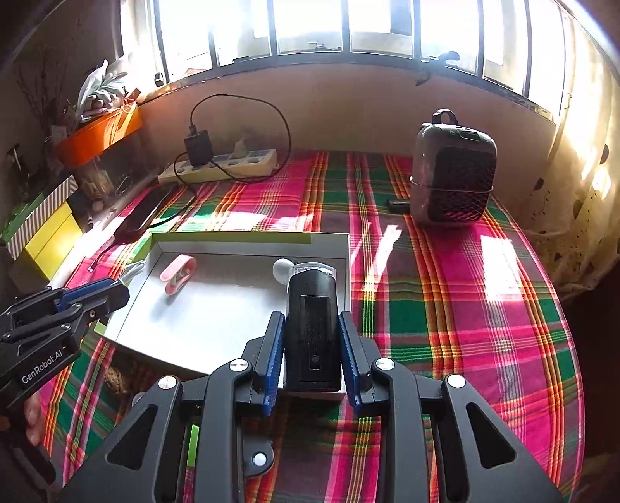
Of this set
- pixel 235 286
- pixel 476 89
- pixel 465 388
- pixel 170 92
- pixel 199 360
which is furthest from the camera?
pixel 170 92

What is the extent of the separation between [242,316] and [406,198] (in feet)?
0.934

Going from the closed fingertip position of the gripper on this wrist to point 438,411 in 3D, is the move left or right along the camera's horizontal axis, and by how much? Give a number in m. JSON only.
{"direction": "right", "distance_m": 0.042}

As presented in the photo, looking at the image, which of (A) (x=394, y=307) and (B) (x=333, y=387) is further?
(A) (x=394, y=307)

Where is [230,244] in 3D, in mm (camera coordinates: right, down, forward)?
(-86, -16, 252)

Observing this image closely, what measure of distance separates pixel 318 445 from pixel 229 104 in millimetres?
575

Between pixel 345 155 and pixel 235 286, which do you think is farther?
pixel 345 155

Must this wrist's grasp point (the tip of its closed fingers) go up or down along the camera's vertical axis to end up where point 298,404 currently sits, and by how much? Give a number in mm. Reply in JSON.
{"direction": "down", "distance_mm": 71}

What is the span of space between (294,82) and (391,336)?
0.462 m

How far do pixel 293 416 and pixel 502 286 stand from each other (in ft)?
0.844

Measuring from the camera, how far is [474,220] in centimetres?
25.9

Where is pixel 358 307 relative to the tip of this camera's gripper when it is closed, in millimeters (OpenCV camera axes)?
(44, 8, 82)

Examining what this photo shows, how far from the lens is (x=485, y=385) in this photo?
0.462ft

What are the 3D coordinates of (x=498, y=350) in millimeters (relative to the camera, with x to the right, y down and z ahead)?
(180, 86, 159)

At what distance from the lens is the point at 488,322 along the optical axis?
182 millimetres

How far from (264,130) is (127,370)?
1.616 feet

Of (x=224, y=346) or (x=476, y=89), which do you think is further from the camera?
(x=476, y=89)

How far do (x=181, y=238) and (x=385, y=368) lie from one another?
0.853 feet

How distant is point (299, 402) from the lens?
0.154 meters

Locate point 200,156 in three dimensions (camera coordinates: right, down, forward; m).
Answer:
(-0.213, -0.204, 0.404)

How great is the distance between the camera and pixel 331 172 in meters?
0.396

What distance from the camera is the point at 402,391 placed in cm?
6.1

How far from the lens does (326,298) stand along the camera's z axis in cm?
11.3

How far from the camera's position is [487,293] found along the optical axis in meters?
0.204

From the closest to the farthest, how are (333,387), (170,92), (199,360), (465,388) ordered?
(465,388), (333,387), (199,360), (170,92)

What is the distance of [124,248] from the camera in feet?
0.962

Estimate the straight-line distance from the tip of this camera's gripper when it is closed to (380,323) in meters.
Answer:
0.094
